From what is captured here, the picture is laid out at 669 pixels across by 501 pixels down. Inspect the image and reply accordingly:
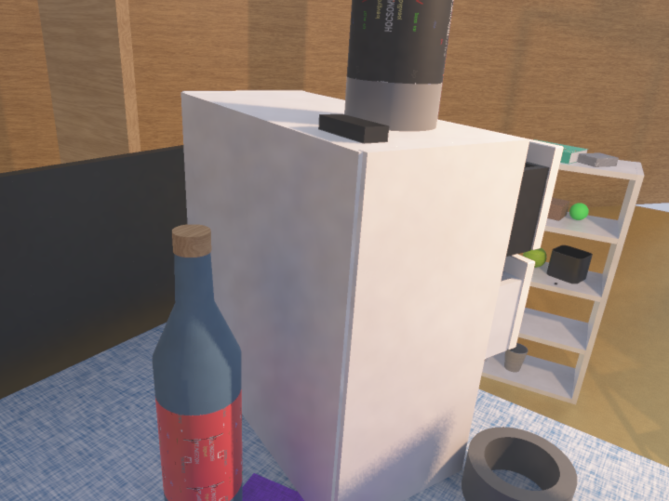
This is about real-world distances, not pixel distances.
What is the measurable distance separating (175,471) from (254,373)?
0.161 metres

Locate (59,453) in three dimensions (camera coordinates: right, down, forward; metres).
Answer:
(-0.312, 0.230, 0.584)

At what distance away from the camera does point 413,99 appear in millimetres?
459

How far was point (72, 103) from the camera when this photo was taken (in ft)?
6.142

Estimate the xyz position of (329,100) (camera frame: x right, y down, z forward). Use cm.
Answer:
(-0.6, -18.7, 66.0)

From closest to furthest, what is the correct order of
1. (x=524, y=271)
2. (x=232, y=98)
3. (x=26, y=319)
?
(x=524, y=271), (x=232, y=98), (x=26, y=319)

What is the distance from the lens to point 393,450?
0.511 m

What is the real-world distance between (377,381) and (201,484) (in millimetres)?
183

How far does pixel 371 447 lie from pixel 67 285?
20.22 inches

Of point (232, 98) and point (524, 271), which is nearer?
point (524, 271)

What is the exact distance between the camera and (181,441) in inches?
17.55

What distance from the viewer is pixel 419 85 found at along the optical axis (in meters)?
0.455

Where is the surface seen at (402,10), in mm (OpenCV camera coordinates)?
(55, -194, 431)

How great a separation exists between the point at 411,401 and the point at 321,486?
0.122 metres

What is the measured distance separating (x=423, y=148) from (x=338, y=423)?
0.245 meters

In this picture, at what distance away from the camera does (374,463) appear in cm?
50.2

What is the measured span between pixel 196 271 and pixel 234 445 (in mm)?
173

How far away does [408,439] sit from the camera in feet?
1.701

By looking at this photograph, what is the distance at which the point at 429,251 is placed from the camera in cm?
43.9

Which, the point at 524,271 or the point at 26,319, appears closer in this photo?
the point at 524,271

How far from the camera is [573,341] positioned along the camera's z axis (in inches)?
70.79

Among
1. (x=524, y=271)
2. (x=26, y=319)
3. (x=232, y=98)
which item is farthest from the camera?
(x=26, y=319)
